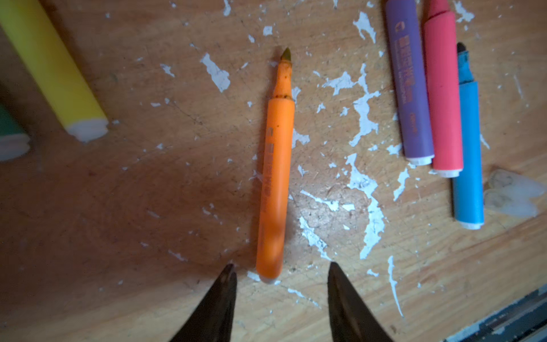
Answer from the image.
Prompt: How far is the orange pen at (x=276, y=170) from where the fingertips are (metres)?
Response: Roughly 0.049 metres

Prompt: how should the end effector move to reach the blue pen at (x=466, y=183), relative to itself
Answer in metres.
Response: Right 0.136 metres; up 0.015 metres; forward 0.054 metres

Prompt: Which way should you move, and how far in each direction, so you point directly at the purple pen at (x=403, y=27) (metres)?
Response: Right 0.077 metres; up 0.105 metres

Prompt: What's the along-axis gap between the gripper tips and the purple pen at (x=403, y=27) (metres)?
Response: Roughly 0.074 metres

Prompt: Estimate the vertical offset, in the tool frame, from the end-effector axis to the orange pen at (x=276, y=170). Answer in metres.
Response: Up 0.038 metres

